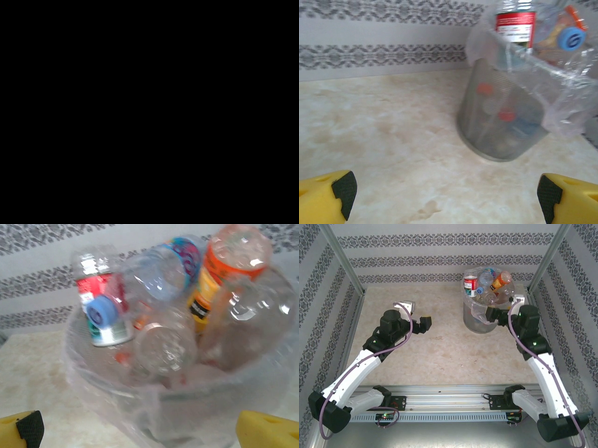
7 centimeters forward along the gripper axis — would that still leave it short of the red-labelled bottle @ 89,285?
Yes
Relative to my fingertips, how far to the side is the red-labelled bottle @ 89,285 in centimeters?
5.9 centimeters left
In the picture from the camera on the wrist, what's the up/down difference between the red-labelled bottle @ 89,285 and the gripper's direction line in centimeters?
3.5 centimeters up
